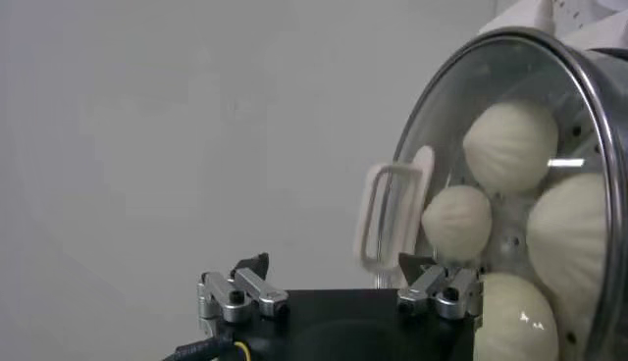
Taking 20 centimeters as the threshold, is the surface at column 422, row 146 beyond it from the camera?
Yes
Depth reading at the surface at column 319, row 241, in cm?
59.3 centimeters
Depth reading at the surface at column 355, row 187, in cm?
60.0 centimeters
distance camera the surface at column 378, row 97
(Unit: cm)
60.5 centimeters
